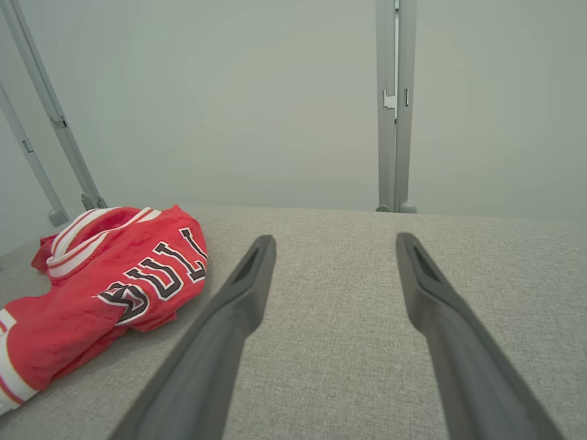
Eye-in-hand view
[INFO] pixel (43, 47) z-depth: 90.9 centimetres
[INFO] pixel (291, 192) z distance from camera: 82.1 centimetres
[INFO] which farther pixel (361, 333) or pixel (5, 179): pixel (5, 179)
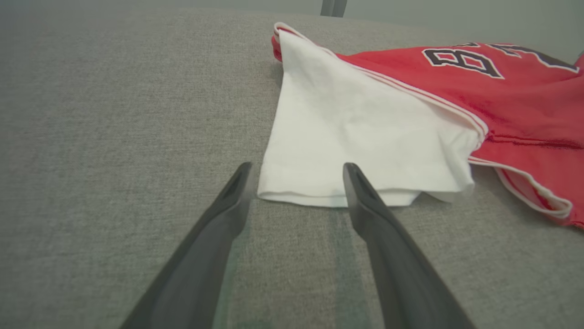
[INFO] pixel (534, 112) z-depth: 15.6 centimetres
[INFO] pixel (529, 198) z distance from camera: 12.8 centimetres
